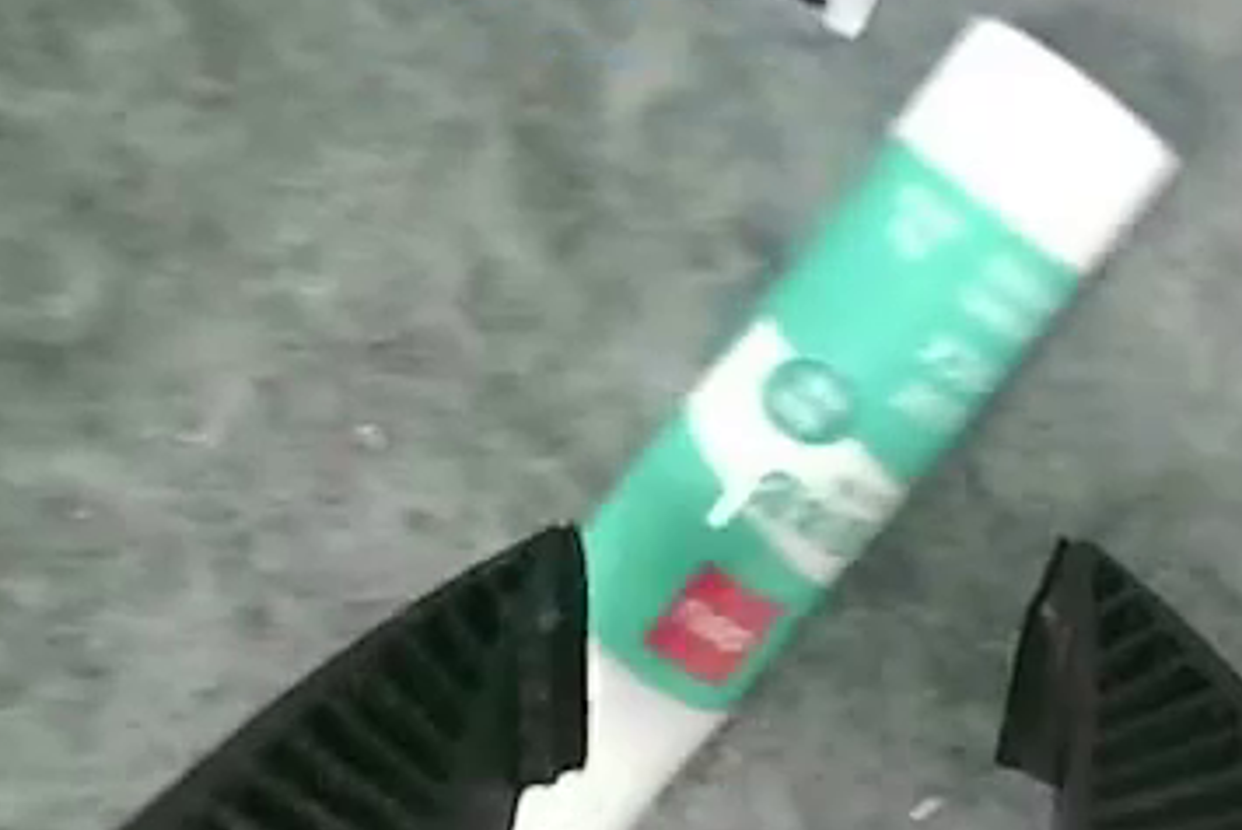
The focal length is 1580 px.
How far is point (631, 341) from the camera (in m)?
0.15
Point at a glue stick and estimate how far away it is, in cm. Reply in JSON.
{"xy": [1009, 180], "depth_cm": 12.6}
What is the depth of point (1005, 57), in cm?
12.7
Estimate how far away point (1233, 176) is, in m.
0.14
